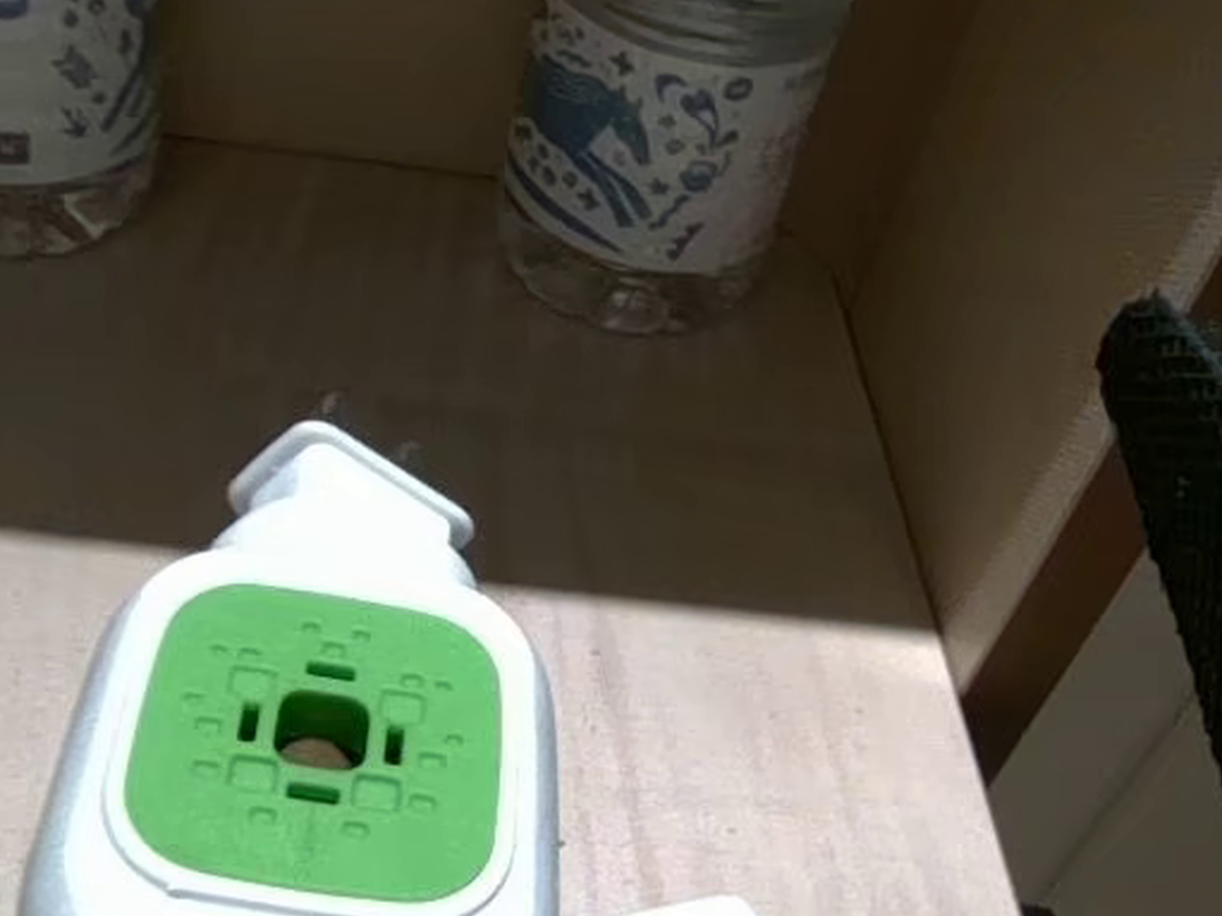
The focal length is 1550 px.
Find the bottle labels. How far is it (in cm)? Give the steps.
Pixel: (637, 125)
Opposite edges: (522, 107), (787, 181)
Apparent span = √((787 − 522)² + (181 − 107)²) = 275 px
Real span ≈ 6.1 cm
Depth = focal length × real span ÷ apparent span = 1550 × 6.1 ÷ 275 = 34.4 cm
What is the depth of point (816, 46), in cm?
31.9
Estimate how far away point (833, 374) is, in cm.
35.8
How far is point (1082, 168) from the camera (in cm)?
28.4
